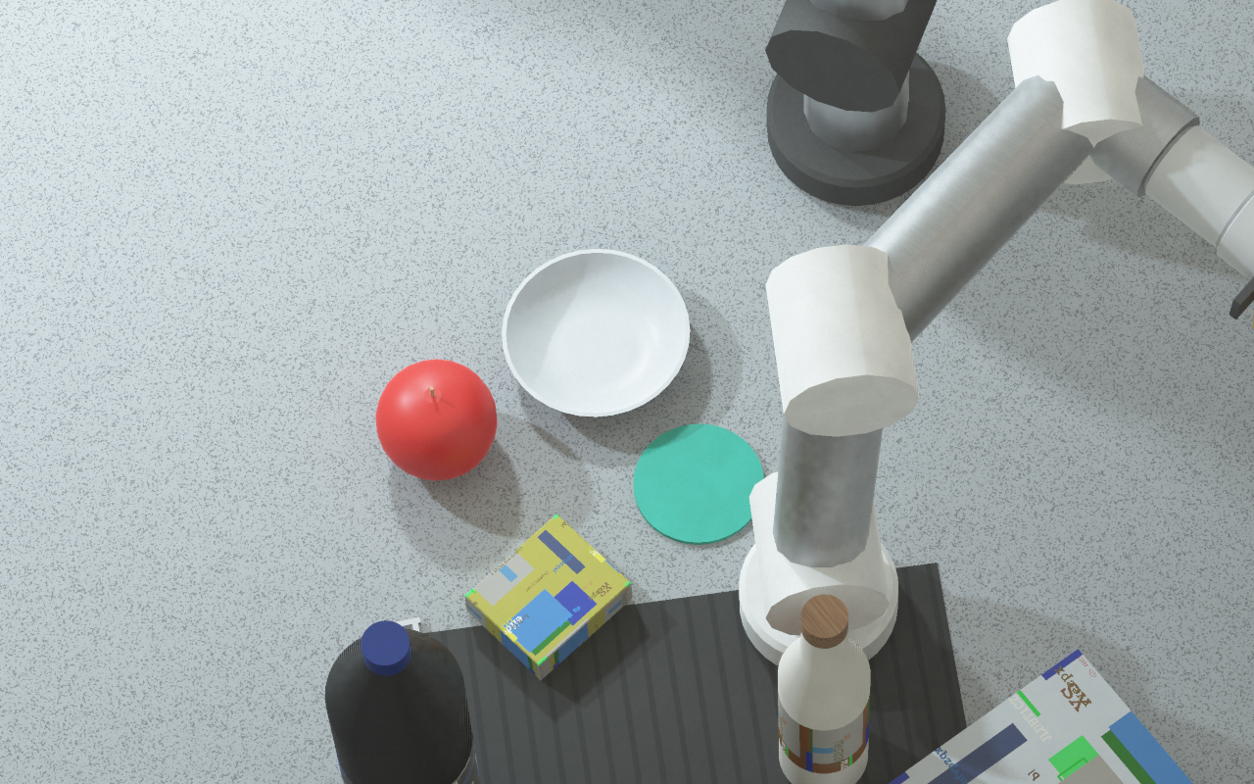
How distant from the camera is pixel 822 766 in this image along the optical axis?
3.22 meters

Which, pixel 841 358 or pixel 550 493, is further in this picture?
pixel 550 493

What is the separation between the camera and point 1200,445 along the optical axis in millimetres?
3370

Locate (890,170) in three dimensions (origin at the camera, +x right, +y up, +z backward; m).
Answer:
(0.185, 0.156, -3.434)

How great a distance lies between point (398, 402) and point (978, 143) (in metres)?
0.51

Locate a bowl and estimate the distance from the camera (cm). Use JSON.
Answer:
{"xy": [596, 332], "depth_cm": 341.9}

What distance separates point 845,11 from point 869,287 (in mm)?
378

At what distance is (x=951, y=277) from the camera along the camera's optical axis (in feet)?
9.79

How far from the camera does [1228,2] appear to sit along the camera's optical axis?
3526 millimetres

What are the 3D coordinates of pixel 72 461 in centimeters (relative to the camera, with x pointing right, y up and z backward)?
(-38.6, -4.8, -339.3)

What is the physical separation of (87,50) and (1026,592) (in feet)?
2.61

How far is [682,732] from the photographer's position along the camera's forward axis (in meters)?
3.29

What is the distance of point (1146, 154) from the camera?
3041mm

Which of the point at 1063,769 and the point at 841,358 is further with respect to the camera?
the point at 1063,769

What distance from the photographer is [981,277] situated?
3433 mm

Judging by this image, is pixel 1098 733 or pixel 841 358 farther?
pixel 1098 733

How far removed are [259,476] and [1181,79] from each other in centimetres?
72.0

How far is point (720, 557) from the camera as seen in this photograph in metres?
3.34
